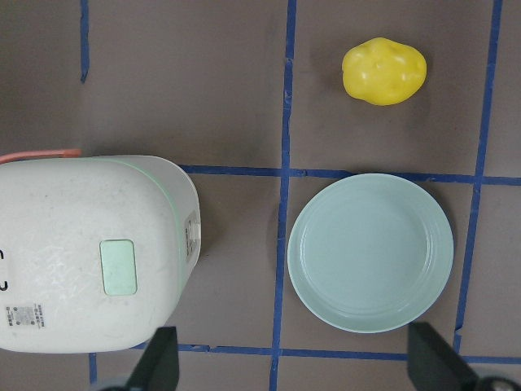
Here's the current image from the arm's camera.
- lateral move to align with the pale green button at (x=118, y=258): Left by 13 centimeters
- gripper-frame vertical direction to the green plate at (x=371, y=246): Down
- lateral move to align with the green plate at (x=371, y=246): Right by 12 centimeters
